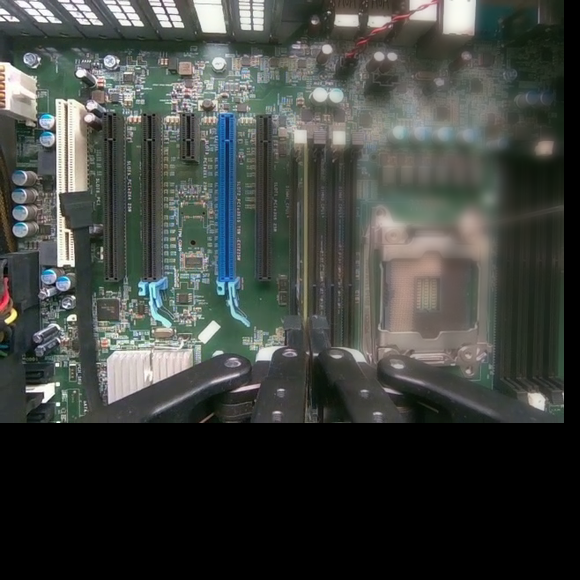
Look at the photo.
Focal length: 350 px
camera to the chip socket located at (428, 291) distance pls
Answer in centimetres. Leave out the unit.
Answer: 20.3
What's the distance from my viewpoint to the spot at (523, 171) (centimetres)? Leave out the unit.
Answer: 20.5
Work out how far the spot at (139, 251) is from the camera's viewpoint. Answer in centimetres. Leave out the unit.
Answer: 19.4
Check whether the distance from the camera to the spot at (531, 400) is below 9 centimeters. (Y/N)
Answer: N.
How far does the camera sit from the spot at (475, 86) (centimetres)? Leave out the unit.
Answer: 20.4
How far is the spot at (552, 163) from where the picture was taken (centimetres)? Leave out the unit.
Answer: 20.5
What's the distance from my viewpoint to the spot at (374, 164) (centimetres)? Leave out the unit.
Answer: 20.1
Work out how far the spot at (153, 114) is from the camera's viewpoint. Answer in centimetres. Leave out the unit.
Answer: 18.5
